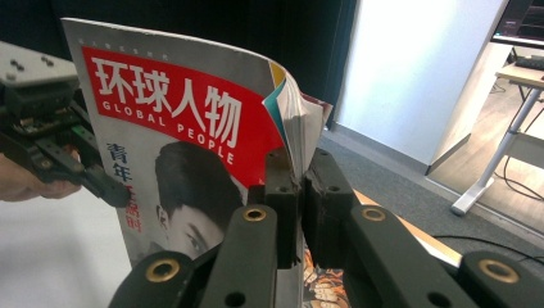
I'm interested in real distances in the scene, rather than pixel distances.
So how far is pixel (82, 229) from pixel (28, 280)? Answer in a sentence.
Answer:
The real-world distance between pixel (82, 229) and pixel (28, 280) is approximately 3.4 inches.
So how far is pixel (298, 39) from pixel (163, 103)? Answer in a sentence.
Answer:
The real-world distance between pixel (298, 39) and pixel (163, 103) is approximately 58.4 inches.
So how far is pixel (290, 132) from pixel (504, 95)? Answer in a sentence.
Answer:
The real-world distance between pixel (290, 132) and pixel (504, 95) is approximately 171.8 inches.
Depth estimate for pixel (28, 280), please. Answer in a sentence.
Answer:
The camera depth at pixel (28, 280) is 13.5 inches.
